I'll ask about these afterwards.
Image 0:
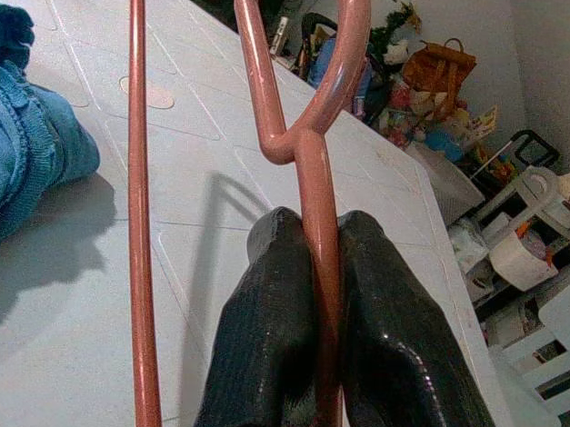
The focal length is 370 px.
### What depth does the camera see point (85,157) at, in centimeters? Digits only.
18.8

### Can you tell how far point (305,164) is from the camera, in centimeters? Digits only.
9.2

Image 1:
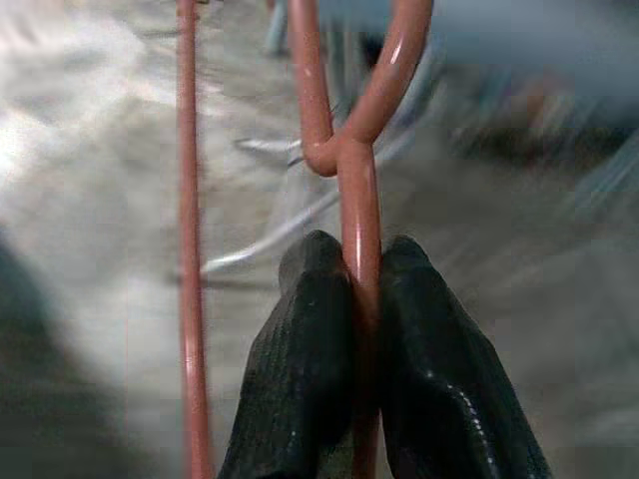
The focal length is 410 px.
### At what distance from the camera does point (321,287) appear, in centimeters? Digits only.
7.0

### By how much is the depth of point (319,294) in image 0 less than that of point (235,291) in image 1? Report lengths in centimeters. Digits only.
86.4

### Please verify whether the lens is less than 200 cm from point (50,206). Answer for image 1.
Yes.

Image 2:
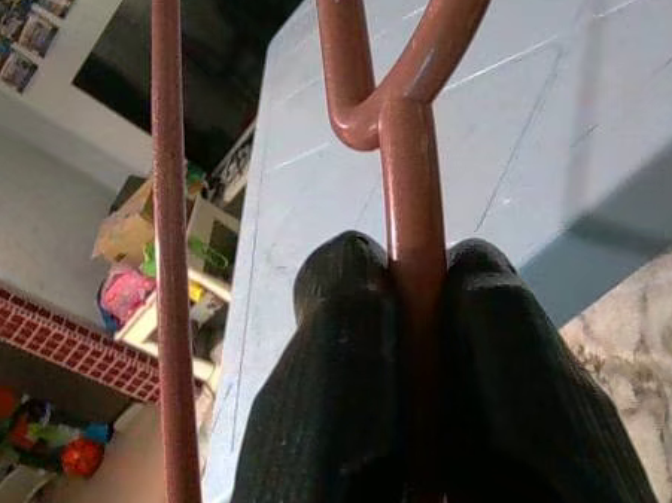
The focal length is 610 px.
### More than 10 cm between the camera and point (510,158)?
Yes.

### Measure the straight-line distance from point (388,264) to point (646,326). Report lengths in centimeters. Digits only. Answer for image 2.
106.2

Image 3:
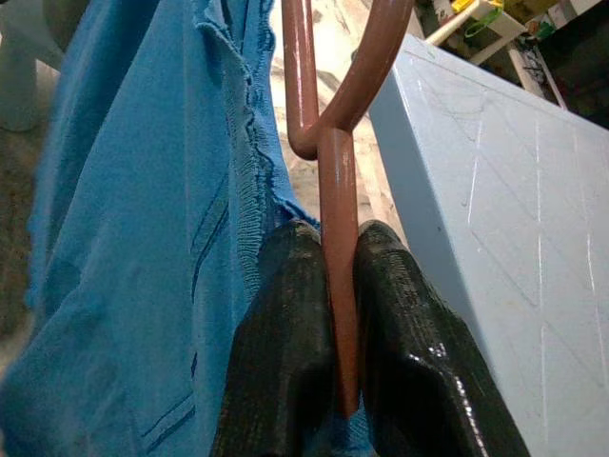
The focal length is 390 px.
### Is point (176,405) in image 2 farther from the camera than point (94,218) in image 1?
No.

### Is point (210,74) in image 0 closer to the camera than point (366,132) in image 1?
No.

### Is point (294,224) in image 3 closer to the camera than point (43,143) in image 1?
Yes.

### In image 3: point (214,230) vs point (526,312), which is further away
point (526,312)

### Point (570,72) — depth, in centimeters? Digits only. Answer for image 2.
25.5

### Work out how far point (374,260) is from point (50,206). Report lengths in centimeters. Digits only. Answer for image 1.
110.3

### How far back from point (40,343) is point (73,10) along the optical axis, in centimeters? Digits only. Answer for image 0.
24.1

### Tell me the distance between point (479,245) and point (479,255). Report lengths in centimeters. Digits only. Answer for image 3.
1.2

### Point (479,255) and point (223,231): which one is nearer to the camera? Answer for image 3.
point (223,231)

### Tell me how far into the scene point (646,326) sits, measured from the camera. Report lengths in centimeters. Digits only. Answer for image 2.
100.7

